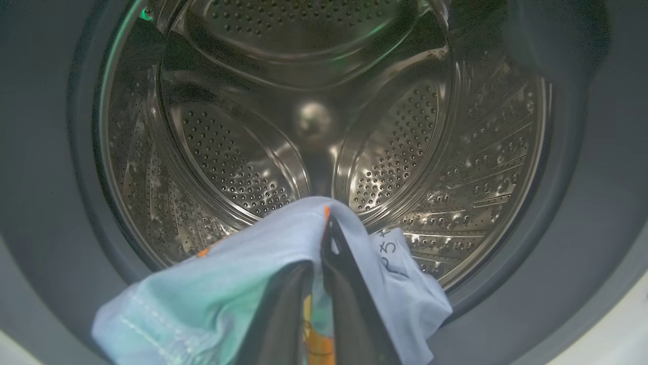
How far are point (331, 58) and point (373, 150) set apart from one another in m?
0.177

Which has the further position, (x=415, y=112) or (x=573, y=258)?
(x=415, y=112)

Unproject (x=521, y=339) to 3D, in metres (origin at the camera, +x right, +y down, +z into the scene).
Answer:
(0.139, 0.102, 0.166)

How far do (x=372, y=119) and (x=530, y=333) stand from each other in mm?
368

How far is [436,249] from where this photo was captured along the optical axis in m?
0.389

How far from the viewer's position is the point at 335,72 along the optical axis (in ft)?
1.316

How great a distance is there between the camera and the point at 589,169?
141mm

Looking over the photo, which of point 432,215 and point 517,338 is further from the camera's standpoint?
point 432,215

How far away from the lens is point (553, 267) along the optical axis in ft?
0.536

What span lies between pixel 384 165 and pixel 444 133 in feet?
0.408

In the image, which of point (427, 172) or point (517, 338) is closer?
point (517, 338)

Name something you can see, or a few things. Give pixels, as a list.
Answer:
- clothes (212, 284)

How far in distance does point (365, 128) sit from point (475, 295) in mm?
320

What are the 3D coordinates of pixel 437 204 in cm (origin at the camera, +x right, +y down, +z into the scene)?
(20.8, 1.9, 44.8)

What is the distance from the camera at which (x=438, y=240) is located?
398mm

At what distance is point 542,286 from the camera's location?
168mm

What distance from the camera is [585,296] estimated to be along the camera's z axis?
14.0 cm

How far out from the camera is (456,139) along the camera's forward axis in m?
0.440
